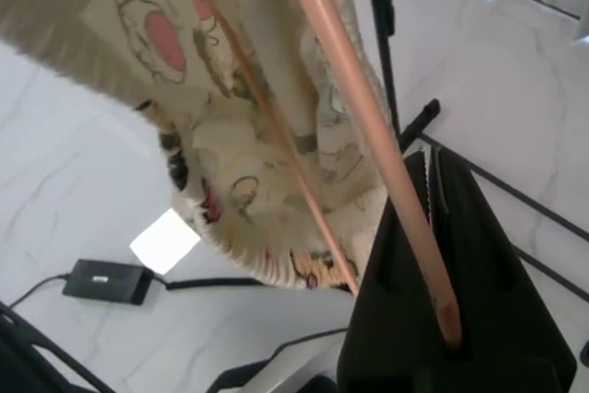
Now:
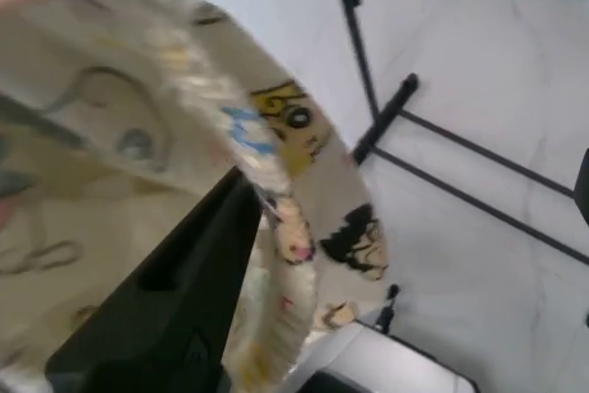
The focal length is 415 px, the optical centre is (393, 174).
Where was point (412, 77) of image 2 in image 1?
[434, 102]
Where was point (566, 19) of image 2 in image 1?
[588, 63]
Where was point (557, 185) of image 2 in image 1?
[565, 221]
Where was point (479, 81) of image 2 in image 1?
[499, 113]
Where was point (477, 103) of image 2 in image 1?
[494, 135]
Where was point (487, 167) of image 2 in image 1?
[498, 197]
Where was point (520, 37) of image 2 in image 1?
[542, 75]
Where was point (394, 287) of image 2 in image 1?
hidden
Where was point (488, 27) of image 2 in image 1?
[512, 62]
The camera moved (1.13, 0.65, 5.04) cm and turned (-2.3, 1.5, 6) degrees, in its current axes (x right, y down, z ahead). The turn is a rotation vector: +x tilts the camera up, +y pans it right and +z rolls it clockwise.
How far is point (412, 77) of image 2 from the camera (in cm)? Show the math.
Match in image 1: (434, 102)
Lens distortion: small
With the camera's turn undone = (434, 102) rotated by (2.3, -1.5, -6) degrees = (415, 82)
Parallax in y = 82 - 77 = 5 px, too small to triangulate
Depth by eye ≈ 122.8 cm
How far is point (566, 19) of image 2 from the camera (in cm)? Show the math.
Match in image 1: (588, 63)
Lens distortion: small
With the camera's turn undone = (588, 63) rotated by (2.3, -1.5, -6) degrees = (564, 27)
Parallax in y = 27 - 19 = 8 px, too small to triangulate
Depth by eye ≈ 131.1 cm
